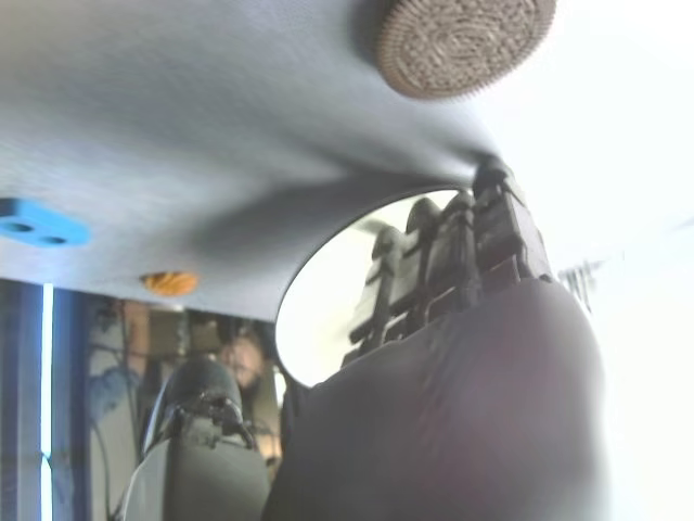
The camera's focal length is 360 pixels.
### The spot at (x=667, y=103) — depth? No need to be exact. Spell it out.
Fifteen centimetres.

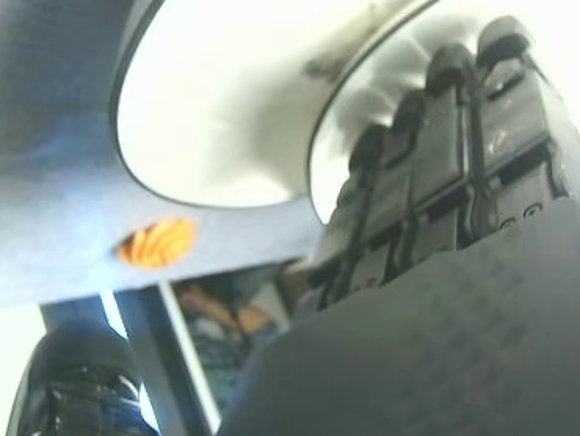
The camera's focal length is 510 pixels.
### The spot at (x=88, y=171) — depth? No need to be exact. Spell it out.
Twenty centimetres.

